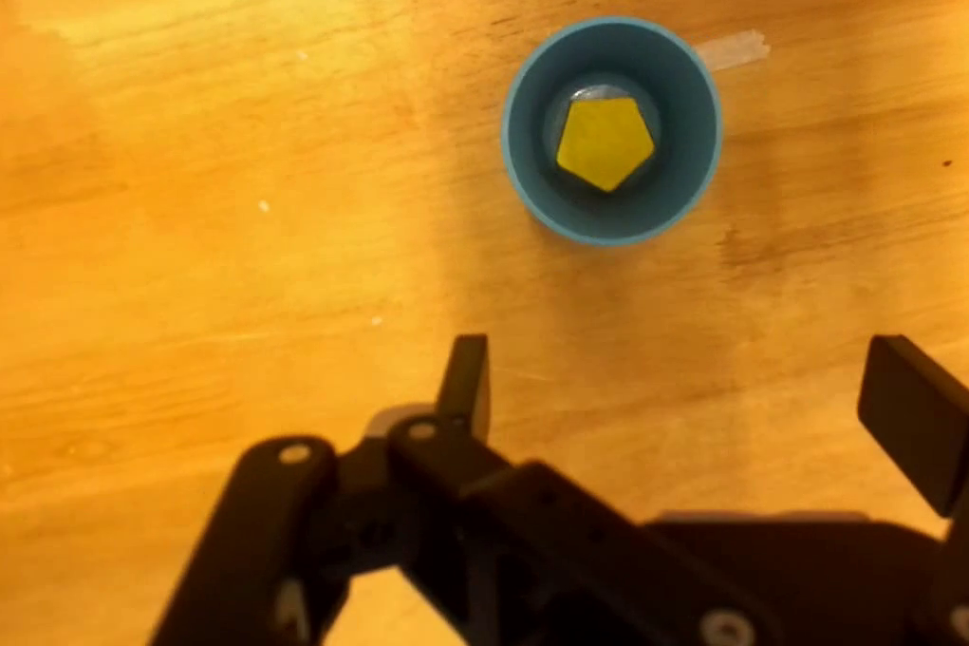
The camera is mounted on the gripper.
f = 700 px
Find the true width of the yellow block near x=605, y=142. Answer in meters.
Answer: 0.041
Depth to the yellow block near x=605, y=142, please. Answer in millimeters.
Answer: 319
